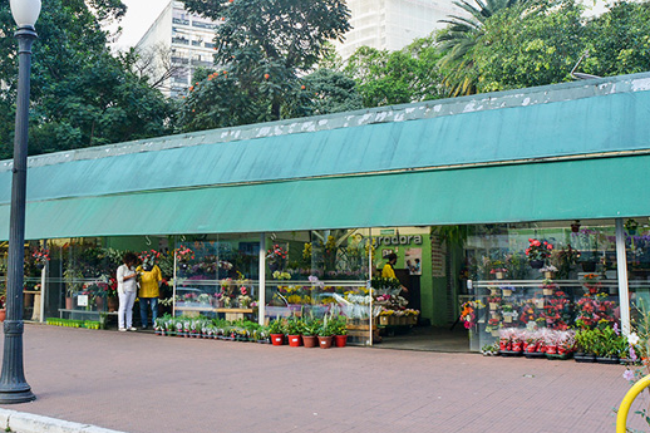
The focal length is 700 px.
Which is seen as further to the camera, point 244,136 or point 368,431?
point 244,136

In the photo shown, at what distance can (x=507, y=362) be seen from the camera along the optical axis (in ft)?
40.6

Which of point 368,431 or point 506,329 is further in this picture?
point 506,329

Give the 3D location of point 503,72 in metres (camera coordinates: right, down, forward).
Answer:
(7.33, -6.05, 30.02)

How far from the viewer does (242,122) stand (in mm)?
31853

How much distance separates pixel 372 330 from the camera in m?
14.9

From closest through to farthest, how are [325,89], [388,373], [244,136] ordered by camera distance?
[388,373], [244,136], [325,89]

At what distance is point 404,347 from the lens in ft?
47.3

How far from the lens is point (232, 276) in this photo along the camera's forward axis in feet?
53.5

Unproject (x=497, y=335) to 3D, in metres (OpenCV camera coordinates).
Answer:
(3.05, 2.12, 13.30)

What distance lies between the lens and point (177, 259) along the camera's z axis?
16861mm

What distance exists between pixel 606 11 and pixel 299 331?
23.3 metres

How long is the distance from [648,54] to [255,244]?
20.0 metres

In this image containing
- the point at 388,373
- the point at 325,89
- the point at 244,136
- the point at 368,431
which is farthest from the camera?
the point at 325,89

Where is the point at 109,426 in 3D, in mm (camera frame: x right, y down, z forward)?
(-2184, 2117, 6998)

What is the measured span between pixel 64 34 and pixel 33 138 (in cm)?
787

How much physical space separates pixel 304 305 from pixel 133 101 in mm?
22906

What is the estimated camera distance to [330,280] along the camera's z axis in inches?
604

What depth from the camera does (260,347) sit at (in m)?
14.6

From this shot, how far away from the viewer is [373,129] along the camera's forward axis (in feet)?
50.1

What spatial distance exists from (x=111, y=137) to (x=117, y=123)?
87 cm

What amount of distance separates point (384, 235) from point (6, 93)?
27.2 meters

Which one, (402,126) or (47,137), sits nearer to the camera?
(402,126)
